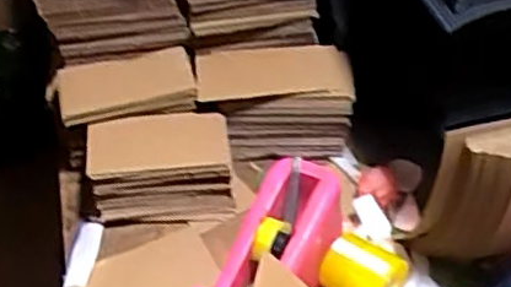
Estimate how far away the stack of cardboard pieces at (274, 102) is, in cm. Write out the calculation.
Endpoints: (197, 98), (355, 98)
True size ~ 17.9 cm
Size in the image = 355 - 197 = 158 px
Focal length ~ 760 px
Distance = focal length * true size / size in the image = 760 * 17.9 / 158 = 86.1 cm
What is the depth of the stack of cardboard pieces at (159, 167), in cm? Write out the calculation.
Endpoints: (84, 168), (232, 168)
True size ~ 15.4 cm
Size in the image = 232 - 84 = 148 px
Distance = focal length * true size / size in the image = 760 * 15.4 / 148 = 79.1 cm
